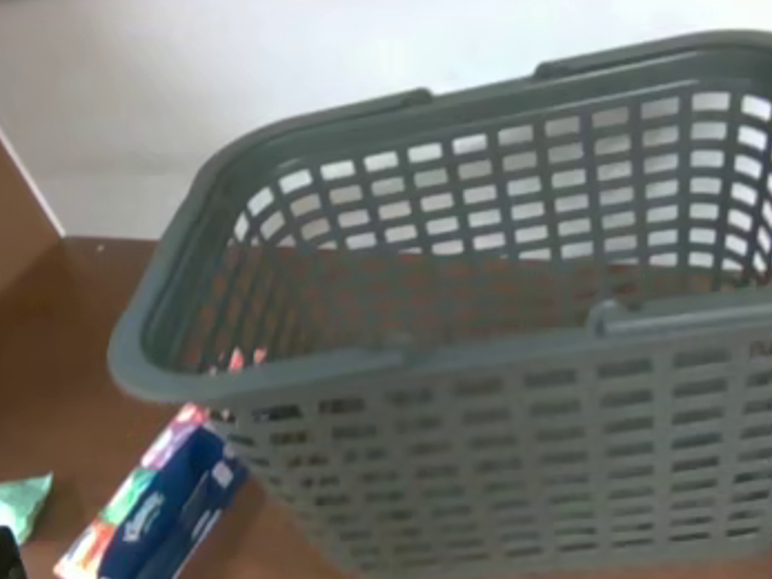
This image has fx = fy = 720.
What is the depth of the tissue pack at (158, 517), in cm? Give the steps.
Physical span ≈ 8.3 cm
Endpoints: (120, 486), (196, 547)
Span in the image = √((196 - 120)² + (547 - 486)²) = 97 px
Depth = focal length × physical span / span in the image = 720 × 8.3 / 97 = 61.6 cm
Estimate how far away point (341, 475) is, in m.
0.425
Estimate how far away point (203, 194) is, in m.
0.507
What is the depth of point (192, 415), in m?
0.664
